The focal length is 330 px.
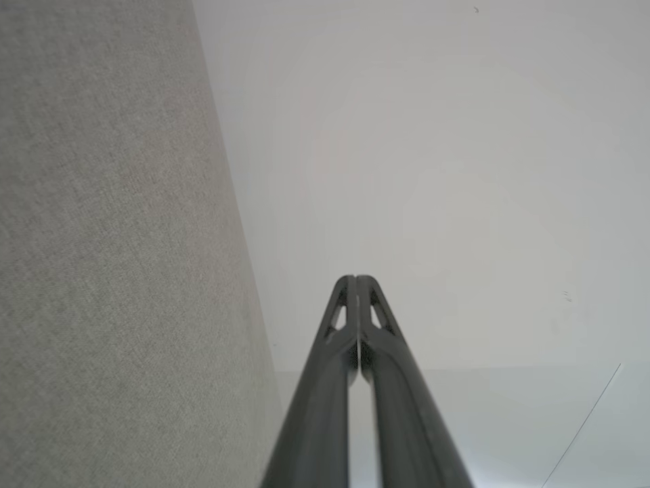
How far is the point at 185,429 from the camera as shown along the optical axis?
0.275 metres

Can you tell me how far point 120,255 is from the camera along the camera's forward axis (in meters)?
0.208

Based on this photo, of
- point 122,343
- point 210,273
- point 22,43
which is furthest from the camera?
point 210,273

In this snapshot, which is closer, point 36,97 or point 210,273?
point 36,97

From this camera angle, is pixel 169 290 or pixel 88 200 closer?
pixel 88 200

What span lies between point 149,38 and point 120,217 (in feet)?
0.428

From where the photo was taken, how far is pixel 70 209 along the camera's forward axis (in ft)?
0.574

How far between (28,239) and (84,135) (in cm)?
6.3

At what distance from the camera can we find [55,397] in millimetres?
169

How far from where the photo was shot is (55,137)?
0.166 m

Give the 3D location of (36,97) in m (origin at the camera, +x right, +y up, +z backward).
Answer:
(-0.131, 0.066, -0.156)

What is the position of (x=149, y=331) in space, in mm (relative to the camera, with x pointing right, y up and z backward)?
(-115, -58, -233)

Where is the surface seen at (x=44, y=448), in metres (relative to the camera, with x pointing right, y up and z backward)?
(-0.130, -0.095, -0.163)

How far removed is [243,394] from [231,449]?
56mm

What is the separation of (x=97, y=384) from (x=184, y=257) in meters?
0.107

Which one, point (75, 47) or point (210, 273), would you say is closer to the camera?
point (75, 47)

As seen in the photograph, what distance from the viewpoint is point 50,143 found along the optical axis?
164 mm

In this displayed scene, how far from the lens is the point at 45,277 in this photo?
163 mm

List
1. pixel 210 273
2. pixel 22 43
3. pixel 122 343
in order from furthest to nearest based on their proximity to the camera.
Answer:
1. pixel 210 273
2. pixel 122 343
3. pixel 22 43

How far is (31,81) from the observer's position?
154 millimetres

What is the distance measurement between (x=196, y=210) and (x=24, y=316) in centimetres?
15.8

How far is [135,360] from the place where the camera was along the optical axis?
0.220 meters

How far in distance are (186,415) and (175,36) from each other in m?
0.302
